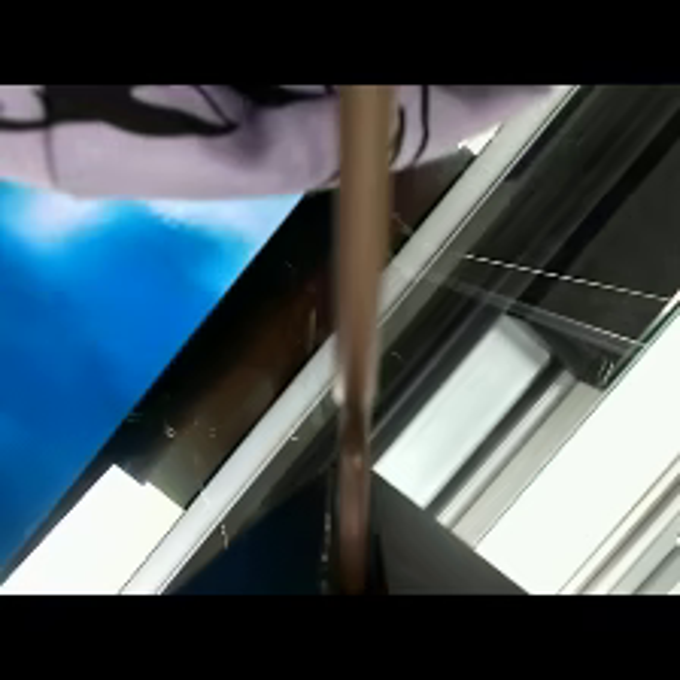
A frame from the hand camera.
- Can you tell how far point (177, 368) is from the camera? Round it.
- 0.26 metres
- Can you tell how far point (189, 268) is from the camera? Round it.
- 0.25 metres
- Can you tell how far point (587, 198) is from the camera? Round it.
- 0.25 metres
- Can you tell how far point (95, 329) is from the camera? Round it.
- 0.25 metres
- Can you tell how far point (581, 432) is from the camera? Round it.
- 0.26 metres
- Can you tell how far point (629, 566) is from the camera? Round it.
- 0.27 metres
